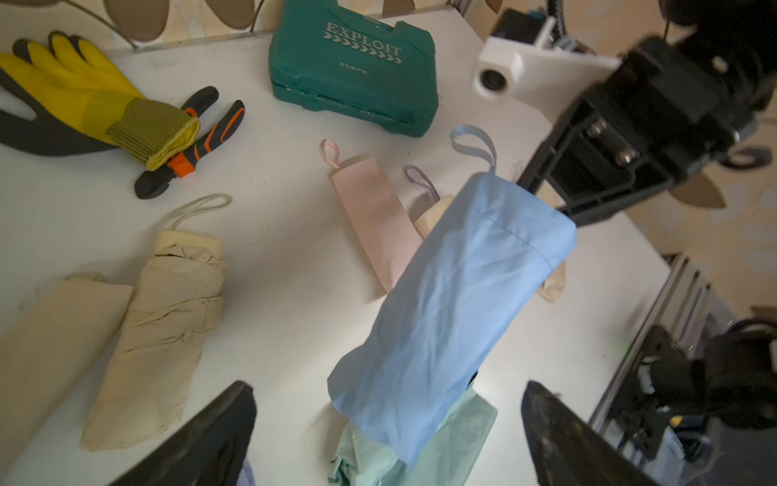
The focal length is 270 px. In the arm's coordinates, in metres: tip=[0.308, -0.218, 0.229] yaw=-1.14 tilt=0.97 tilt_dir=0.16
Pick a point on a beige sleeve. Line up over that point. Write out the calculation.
Beige sleeve: at (74, 306)
Going straight down, the gripper lands at: (312, 386)
Gap right in the image ≈ -0.202 m
Gap up in the image ≈ 0.058 m
Image right, in the arm's axes = (cos(yaw), sin(yaw)) = (cos(-1.14), sin(-1.14)) = (0.418, -0.909)
Image up, in the arm's axes = (-sin(yaw), cos(yaw)) = (0.909, 0.418)
Move = gap right × image right + gap up × image up = -0.202 × (0.418, -0.909) + 0.058 × (0.909, 0.418) = (-0.032, 0.208) m
Target = tip + move = (0.308, -0.218) + (-0.032, 0.208) = (0.276, -0.010) m
Distance to move = √((-0.032)² + 0.208²) = 0.210 m
Lined up before the move (within 0.02 m)? 0.210 ≥ 0.02, so no
